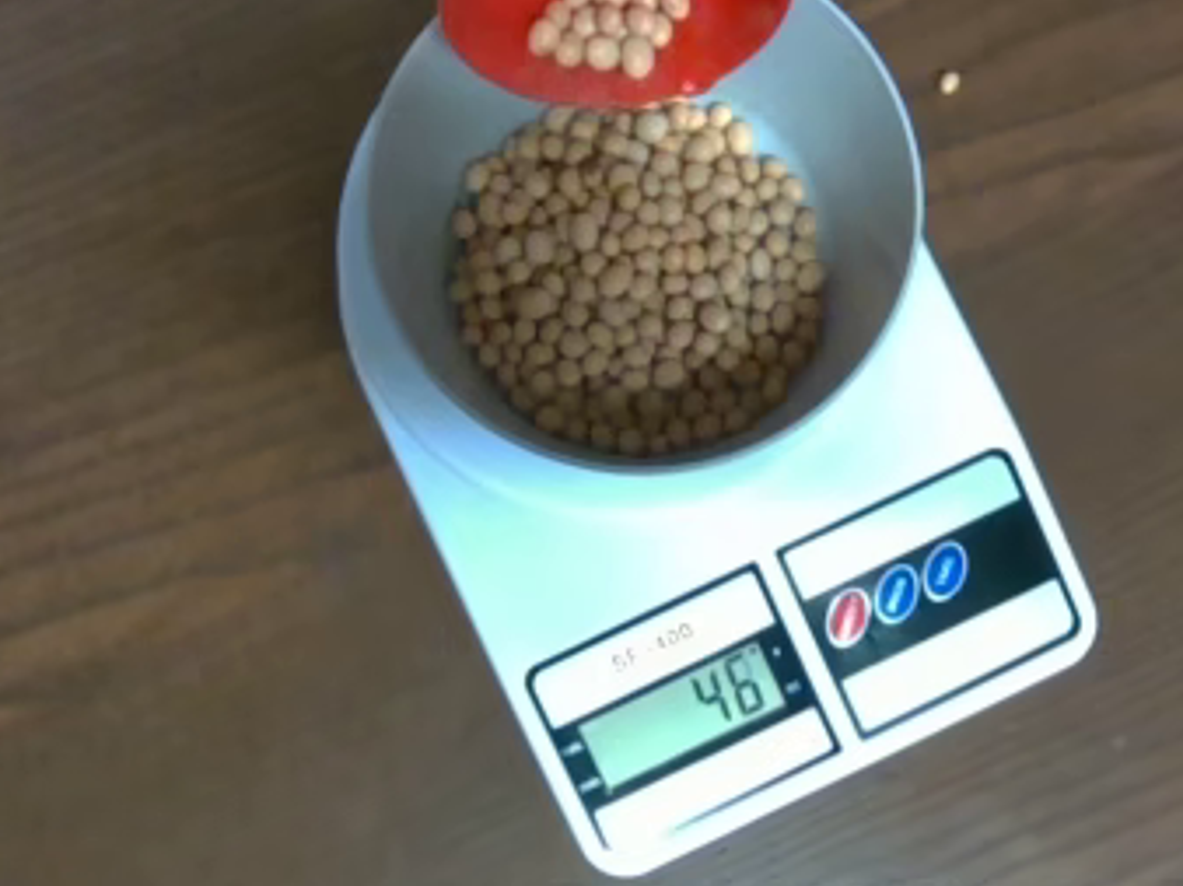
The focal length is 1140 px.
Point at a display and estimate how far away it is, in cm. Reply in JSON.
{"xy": [712, 702], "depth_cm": 30.0}
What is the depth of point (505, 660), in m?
0.29
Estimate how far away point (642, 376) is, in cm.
27.1
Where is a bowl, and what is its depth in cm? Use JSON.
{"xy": [813, 99], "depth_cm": 26.5}
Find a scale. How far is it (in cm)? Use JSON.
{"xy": [754, 611], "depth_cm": 29.9}
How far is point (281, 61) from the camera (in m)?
0.33
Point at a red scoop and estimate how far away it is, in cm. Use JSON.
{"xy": [544, 82], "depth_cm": 21.6}
